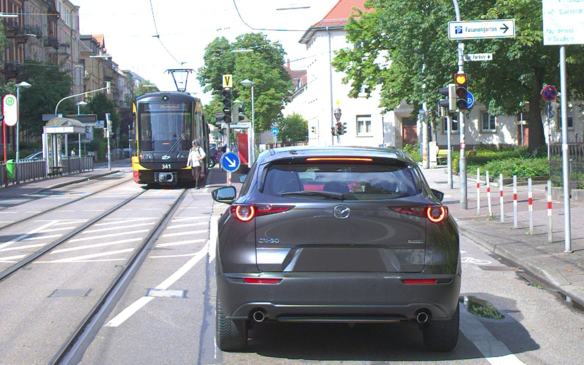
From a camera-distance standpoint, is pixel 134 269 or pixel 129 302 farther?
pixel 134 269

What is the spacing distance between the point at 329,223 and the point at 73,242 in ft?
41.4

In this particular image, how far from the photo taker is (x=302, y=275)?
8.72 m

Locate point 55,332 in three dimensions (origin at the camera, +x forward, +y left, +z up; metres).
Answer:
(10.51, 1.95, -1.22)

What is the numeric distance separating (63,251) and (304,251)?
34.1ft

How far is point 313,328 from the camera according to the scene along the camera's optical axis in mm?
8979

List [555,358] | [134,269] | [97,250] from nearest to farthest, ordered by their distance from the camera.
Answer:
[555,358]
[134,269]
[97,250]

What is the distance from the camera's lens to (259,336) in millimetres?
8753

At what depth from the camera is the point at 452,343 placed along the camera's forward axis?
9160 mm

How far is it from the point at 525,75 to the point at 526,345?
41.1m

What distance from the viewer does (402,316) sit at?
874 centimetres

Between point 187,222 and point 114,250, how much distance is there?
6.38 m

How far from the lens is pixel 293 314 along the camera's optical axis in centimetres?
872

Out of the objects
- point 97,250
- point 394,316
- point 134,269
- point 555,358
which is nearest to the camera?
point 394,316

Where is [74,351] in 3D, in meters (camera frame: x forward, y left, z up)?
(9.48, 1.61, -1.25)

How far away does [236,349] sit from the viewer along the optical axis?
921 cm

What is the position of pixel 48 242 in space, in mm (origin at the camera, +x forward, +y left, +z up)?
(20527, 3923, -954)

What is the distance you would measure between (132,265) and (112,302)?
3.70 metres

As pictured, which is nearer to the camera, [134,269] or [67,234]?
[134,269]

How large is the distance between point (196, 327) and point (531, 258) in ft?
24.2

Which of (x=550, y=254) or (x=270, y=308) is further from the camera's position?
(x=550, y=254)

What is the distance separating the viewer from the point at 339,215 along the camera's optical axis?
874 centimetres

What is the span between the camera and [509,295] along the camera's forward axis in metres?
13.6
